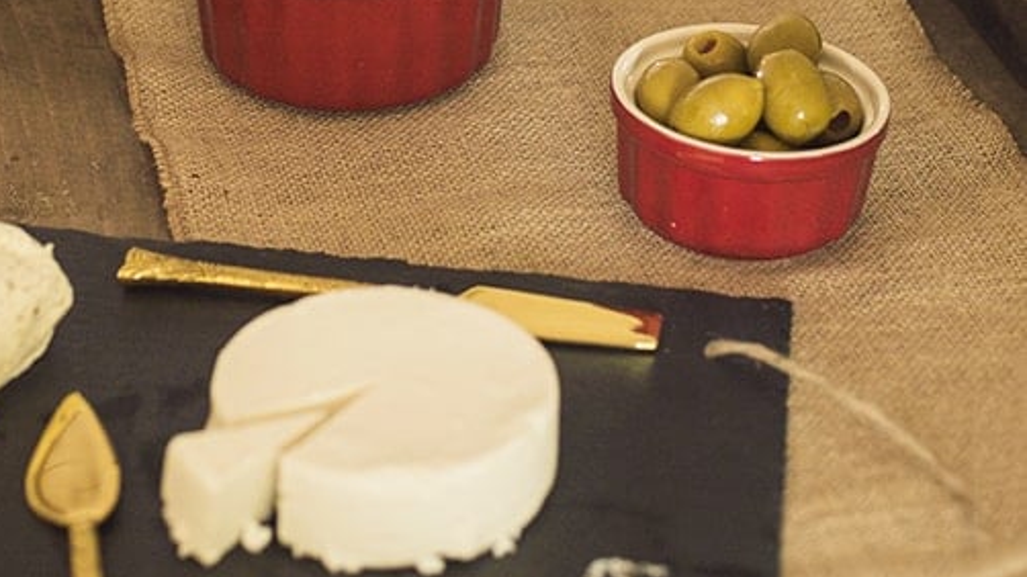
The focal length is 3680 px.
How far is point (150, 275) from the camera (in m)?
1.194
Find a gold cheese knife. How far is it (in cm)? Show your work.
Pixel: (481, 293)
Edge pixels: (123, 260), (659, 332)
Size in pixels = √((659 - 123)² + (332 - 260)²) = 541 px
Real size ≈ 17.3 cm
Depth = focal length × real size / size in pixels = 3680 × 17.3 / 541 = 117.7 cm
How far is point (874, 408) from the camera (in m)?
1.154
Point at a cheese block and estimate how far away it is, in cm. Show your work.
Pixel: (373, 434)
Edge pixels: (166, 467), (559, 406)
Size in pixels = √((559 - 166)² + (467 - 406)²) = 398 px
Real size ≈ 11.7 cm
Depth = focal length × real size / size in pixels = 3680 × 11.7 / 398 = 108.2 cm
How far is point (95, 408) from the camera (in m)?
1.141
